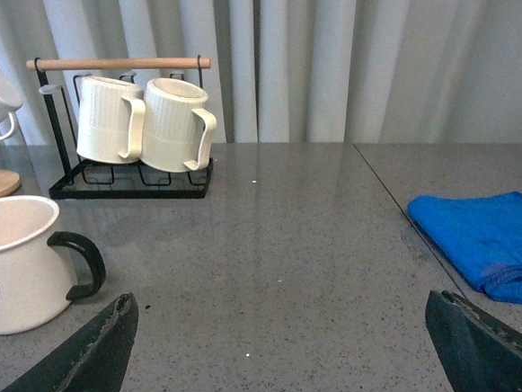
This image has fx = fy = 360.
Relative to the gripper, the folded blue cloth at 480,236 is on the right.
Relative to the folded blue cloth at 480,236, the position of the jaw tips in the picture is lower.
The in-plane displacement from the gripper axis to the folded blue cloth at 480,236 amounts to 244mm right and 134mm down.
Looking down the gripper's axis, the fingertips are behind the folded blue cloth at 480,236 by 243mm.
